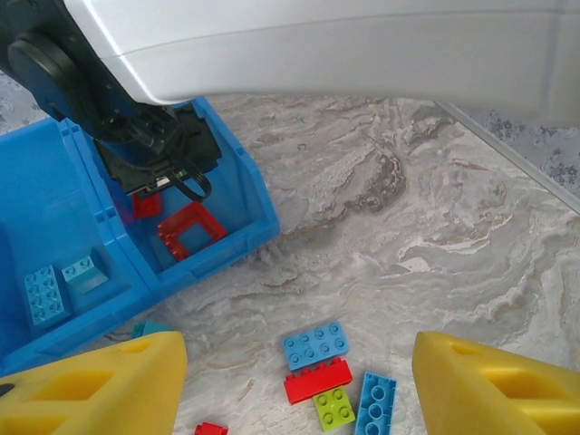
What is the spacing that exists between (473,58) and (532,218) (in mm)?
466

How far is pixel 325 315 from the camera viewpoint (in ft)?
1.302

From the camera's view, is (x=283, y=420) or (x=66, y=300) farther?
(x=66, y=300)

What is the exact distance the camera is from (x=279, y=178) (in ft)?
1.639

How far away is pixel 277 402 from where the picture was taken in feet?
1.153

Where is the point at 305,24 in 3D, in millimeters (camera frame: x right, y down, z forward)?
(3, -55, 100)

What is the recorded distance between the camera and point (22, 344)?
1.188 ft

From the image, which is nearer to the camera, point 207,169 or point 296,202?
point 207,169

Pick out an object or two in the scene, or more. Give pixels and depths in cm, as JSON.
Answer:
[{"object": "bench", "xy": [408, 227], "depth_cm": 45.4}]

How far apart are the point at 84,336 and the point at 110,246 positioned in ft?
0.340

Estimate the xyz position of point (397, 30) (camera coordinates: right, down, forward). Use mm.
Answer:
(25, -46, 86)

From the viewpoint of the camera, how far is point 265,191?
0.378 m

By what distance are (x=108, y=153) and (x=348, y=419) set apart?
0.331 m

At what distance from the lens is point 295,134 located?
0.543m

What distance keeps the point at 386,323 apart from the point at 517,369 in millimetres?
338

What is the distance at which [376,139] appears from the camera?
536 mm

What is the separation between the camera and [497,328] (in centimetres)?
38.6

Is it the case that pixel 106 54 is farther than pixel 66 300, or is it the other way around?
pixel 66 300
